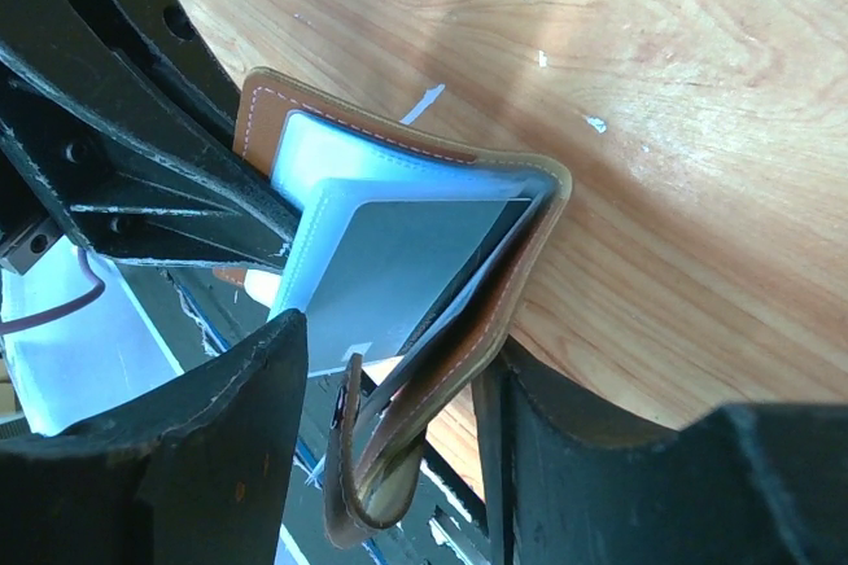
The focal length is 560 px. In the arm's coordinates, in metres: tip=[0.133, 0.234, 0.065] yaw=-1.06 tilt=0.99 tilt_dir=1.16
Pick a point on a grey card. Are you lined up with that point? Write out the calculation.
Grey card: pixel (410, 274)
Spot straight below the gripper: (387, 323)
Offset right in the image ~ 0.011 m
Offset up in the image ~ 0.015 m
Image right, in the arm's axes = (cos(yaw), sin(yaw)) = (cos(-1.06), sin(-1.06)) = (0.489, -0.872)
Image up, in the arm's axes = (-sin(yaw), cos(yaw)) = (0.872, 0.489)
Move = offset right * image right + offset up * image up = 0.011 * (0.489, -0.872) + 0.015 * (0.872, 0.489) = (0.018, -0.002) m
Goal = tip + move = (0.133, 0.234) + (0.018, -0.002) = (0.151, 0.232) m
Distance to move = sqrt(0.018**2 + (-0.002)**2) = 0.018 m
Lined up (within 0.02 m)? 0.018 < 0.02, so yes
